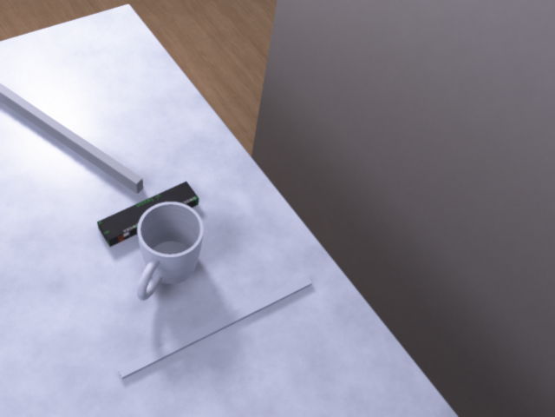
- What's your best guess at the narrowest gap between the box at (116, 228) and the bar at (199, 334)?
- 0.142 meters.
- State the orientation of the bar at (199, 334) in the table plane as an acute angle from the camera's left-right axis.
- 31 degrees.
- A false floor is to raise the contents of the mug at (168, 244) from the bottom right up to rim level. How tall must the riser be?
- 0.072 meters.
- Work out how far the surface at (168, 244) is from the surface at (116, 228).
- 0.064 meters.
